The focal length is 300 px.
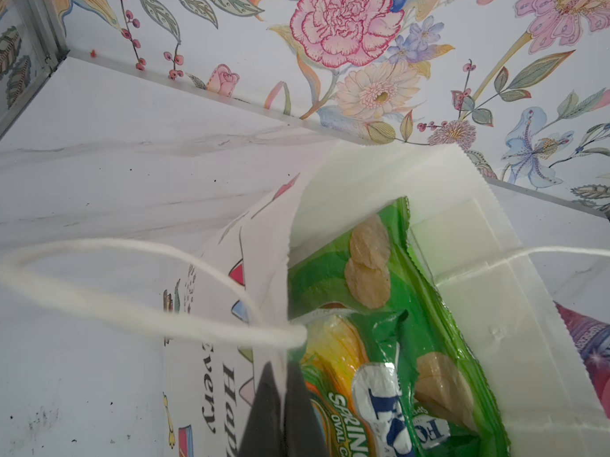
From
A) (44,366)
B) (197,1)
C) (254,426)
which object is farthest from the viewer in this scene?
(197,1)

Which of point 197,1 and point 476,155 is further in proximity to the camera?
point 476,155

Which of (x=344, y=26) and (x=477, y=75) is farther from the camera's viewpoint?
(x=477, y=75)

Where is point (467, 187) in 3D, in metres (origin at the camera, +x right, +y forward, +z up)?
(0.097, 0.187, 0.023)

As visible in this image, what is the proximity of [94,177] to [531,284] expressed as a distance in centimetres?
45.0

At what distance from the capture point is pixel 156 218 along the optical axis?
370mm

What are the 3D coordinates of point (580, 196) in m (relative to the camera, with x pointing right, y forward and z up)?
(0.629, 0.734, 0.071)

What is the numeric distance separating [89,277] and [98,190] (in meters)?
0.108

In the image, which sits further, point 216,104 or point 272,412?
point 216,104

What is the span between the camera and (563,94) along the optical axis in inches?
20.87

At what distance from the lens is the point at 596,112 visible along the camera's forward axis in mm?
556

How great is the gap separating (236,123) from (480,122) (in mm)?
455

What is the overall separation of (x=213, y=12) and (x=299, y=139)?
22.2 centimetres

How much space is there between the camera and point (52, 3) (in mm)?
404

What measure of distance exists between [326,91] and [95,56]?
1.324ft

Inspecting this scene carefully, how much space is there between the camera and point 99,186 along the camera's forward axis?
0.362 m

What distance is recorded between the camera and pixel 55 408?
0.264m

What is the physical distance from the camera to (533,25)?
1.439 ft

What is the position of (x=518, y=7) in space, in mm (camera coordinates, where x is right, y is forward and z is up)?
(294, 420, 287)

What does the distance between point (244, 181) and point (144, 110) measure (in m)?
0.189

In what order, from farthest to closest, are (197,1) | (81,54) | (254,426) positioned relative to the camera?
1. (81,54)
2. (197,1)
3. (254,426)

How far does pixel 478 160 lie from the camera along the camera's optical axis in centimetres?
65.3

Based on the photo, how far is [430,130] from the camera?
1.941 ft
